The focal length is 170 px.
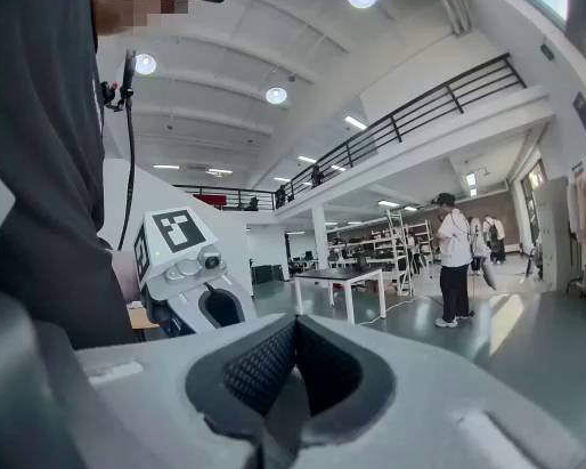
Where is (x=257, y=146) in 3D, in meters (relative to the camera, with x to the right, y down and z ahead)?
(-1.612, -3.872, 7.021)

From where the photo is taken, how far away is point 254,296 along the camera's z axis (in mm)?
4503

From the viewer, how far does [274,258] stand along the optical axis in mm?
7313

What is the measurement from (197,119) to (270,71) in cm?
293.0

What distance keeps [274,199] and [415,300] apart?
5.840 meters

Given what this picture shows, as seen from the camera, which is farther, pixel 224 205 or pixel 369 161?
pixel 224 205

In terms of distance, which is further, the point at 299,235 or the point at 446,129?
the point at 299,235

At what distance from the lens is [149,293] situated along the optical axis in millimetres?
142

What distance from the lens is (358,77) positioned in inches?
124.04

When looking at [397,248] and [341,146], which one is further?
[341,146]

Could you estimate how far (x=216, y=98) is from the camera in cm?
440.9

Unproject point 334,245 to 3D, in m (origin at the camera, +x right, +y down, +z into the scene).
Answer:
(1.018, 0.284, 4.131)

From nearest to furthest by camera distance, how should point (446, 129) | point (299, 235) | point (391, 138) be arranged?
point (446, 129)
point (391, 138)
point (299, 235)

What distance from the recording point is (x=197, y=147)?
20.654 feet

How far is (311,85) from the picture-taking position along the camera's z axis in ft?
14.242

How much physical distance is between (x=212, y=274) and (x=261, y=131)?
715.7cm

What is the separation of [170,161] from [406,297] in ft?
31.532

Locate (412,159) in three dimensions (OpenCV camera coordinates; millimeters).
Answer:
(2038, -1284, 2426)

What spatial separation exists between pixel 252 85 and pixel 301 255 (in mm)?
6924

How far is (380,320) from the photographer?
2065 millimetres

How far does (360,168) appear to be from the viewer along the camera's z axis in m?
3.246

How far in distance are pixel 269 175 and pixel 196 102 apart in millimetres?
4742

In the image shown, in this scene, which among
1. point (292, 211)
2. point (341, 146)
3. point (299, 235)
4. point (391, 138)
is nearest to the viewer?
point (391, 138)
